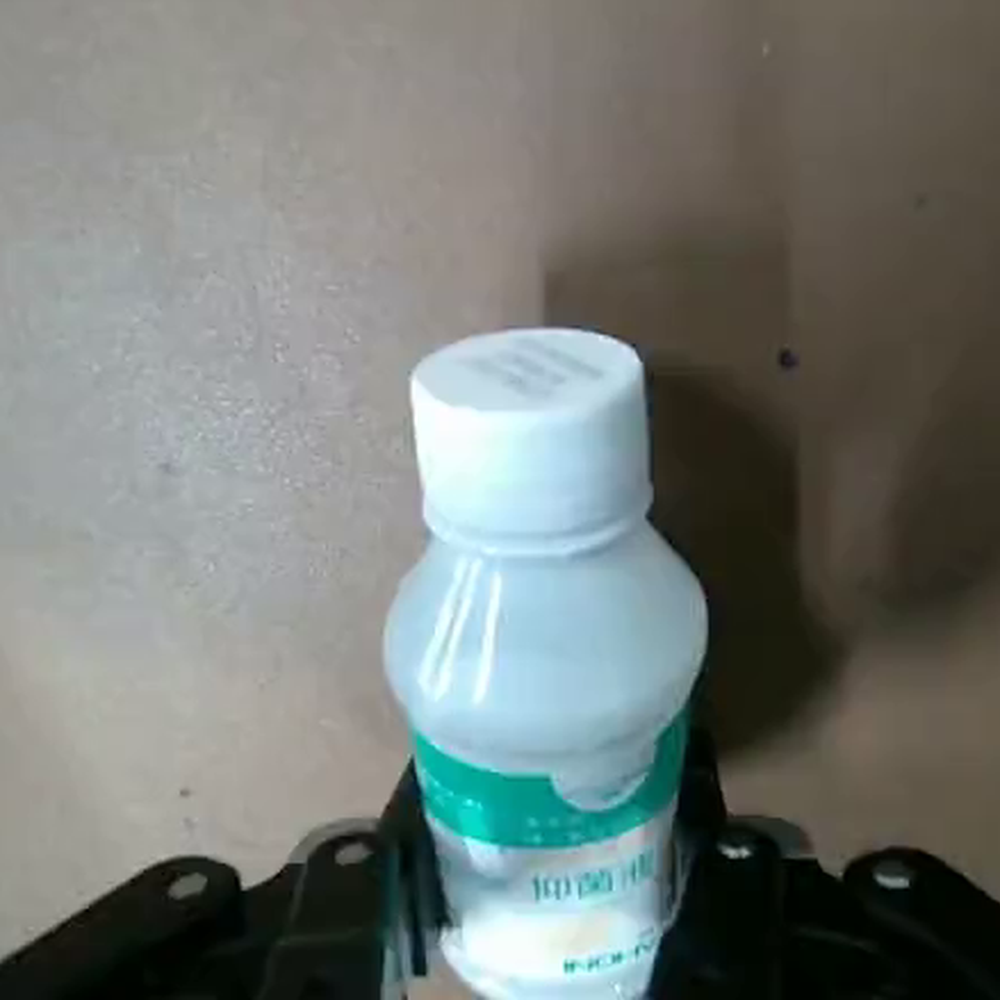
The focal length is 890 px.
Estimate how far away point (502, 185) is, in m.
0.121
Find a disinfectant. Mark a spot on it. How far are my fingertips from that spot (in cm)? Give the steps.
Where the fingertips would meet: pixel (571, 766), depth ~ 15.6 cm
Disinfectant: pixel (550, 623), depth ~ 10.6 cm
Ahead = object depth - fingertip depth = 10.6 - 15.6 = -5.0 cm
Right of the fingertips ~ 0.0 cm
Down from the fingertips ~ -3.5 cm
Straight-line distance = sqrt(ahead**2 + right**2 + down**2) = sqrt((-5.0)**2 + 0.0**2 + (-3.5)**2) = 6.1 cm
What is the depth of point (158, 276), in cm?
13.1
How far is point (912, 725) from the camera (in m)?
0.161
